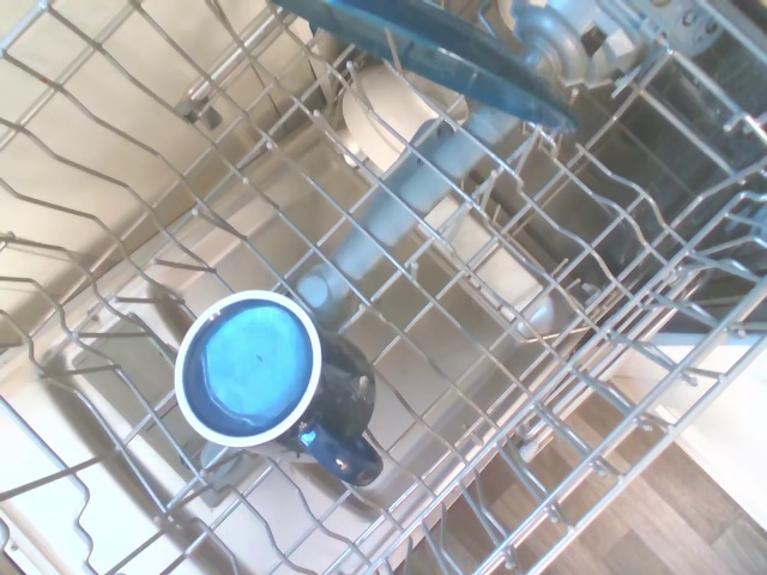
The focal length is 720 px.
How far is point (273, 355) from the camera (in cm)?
40.6
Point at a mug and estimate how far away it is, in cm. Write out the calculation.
Pixel: (272, 386)
Edges: (267, 455), (308, 316)
Size in pixels = sqrt((308 - 267)^2 + (455 - 316)^2) = 145 px
Physical size ≈ 8.1 cm
Distance = focal length * physical size / size in pixels = 720 * 8.1 / 145 = 40.2 cm
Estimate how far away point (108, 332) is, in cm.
74.8
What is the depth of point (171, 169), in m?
0.79
